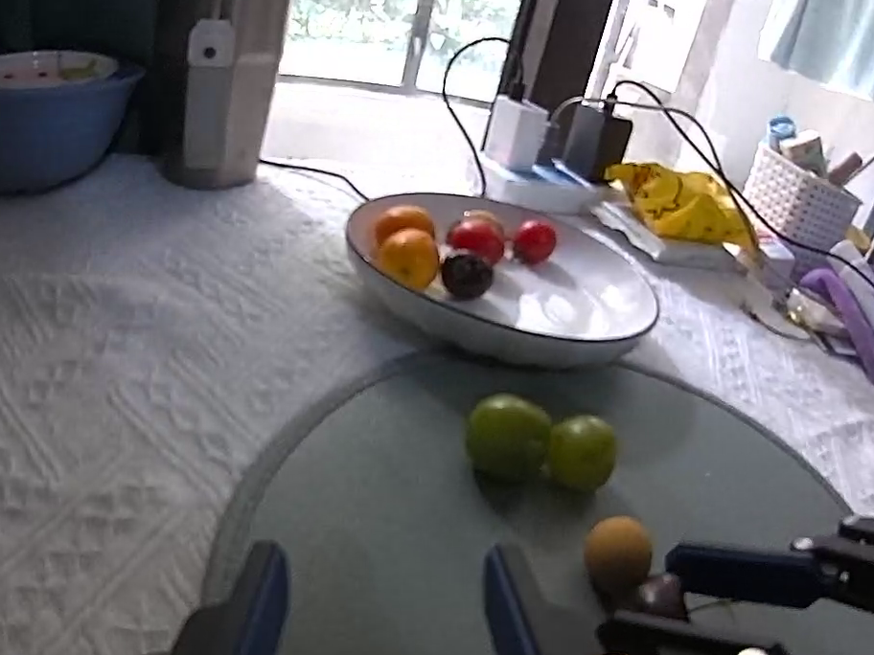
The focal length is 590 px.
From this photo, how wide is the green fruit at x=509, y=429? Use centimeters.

~3.1 centimeters

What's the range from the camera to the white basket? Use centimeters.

~42.0 centimeters

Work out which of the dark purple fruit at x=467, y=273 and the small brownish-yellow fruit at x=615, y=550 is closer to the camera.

the small brownish-yellow fruit

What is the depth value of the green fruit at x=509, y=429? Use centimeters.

~20.2 centimeters

